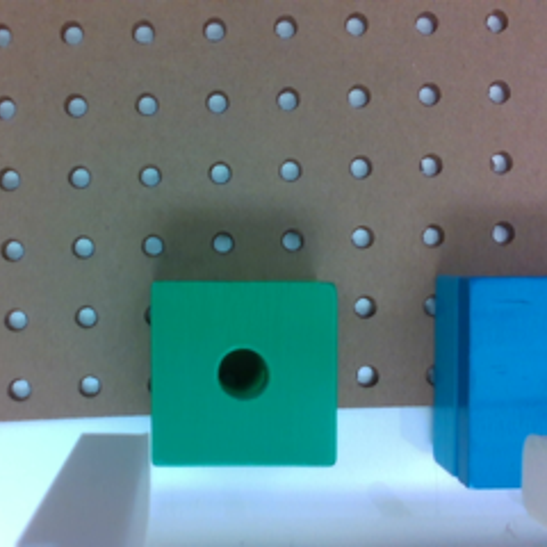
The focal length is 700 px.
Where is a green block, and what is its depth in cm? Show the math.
Location: (217, 418)
Edge pixels: (153, 372), (336, 372)
Apparent size = 336 − 153 = 183 px
True size ≈ 5.6 cm
Depth = focal length × true size / apparent size = 700 × 5.6 / 183 = 21.4 cm
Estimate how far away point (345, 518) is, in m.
0.250
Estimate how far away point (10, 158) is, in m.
0.243
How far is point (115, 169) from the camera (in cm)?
24.4
